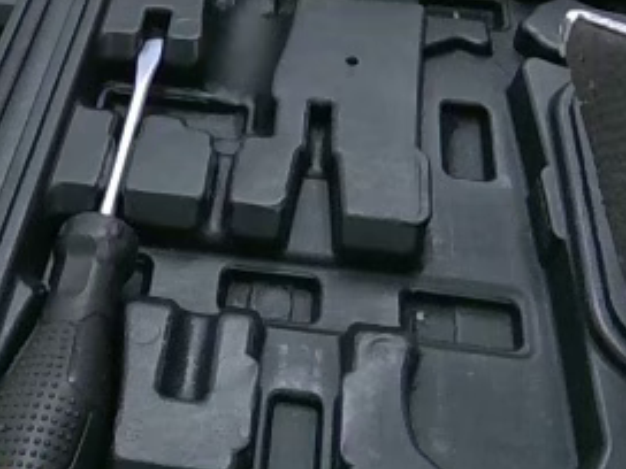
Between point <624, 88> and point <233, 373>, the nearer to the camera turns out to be point <624, 88>.
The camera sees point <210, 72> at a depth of 10.9 inches.
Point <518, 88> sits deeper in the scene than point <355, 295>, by 1.6 inches.
